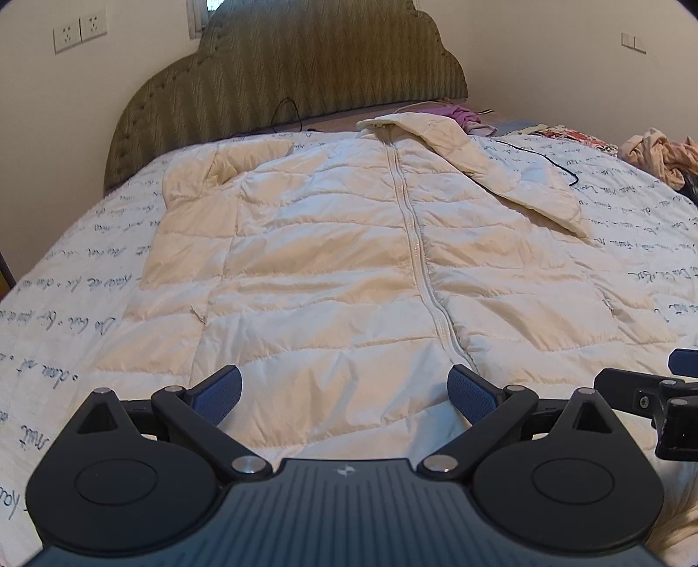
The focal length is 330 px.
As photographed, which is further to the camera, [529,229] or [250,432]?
[529,229]

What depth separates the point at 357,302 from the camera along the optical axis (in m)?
0.250

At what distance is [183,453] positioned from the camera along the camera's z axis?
0.058 metres

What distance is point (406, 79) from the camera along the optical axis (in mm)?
1428

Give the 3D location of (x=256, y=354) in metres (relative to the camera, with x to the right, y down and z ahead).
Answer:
(-0.056, 0.041, 0.199)

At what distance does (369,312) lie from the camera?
0.757ft

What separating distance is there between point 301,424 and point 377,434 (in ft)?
0.138

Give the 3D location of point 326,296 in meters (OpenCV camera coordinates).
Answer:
(-0.015, 0.005, 0.251)

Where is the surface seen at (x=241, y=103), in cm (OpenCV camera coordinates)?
(-35.3, -63.2, 94.2)

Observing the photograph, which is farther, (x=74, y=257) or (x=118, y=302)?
(x=74, y=257)

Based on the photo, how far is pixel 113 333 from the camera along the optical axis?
239 mm

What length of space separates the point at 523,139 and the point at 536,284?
2.291 feet

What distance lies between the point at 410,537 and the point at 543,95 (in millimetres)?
2354

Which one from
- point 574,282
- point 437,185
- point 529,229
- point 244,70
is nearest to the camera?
point 574,282

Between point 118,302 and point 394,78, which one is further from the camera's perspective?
point 394,78

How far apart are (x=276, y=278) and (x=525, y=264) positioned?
237mm

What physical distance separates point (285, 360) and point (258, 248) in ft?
0.467

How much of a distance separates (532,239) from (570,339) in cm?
15.2

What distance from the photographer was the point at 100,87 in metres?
0.619

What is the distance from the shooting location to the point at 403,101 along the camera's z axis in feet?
4.898

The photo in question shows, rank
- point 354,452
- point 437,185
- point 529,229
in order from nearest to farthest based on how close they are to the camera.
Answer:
point 354,452 → point 529,229 → point 437,185

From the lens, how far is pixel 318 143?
0.663 meters

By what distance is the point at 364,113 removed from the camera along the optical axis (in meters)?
1.301
